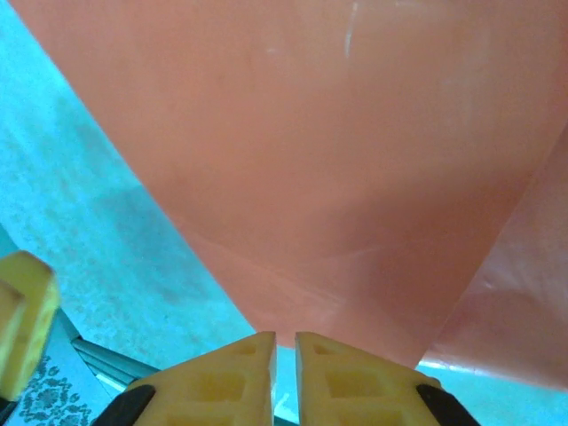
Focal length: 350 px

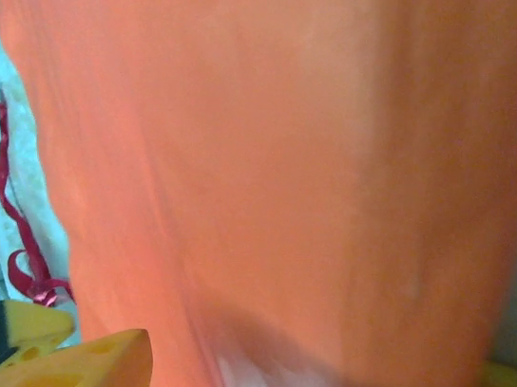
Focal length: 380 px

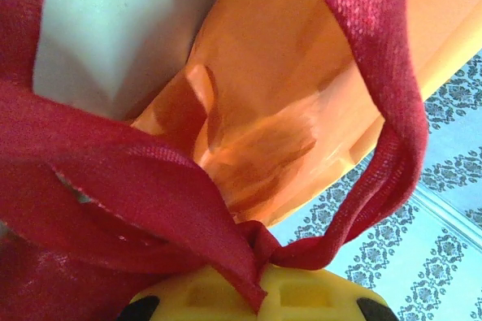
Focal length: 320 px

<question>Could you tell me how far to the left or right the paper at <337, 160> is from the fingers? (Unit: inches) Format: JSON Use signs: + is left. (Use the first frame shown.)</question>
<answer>{"left_in": -0.6}</answer>
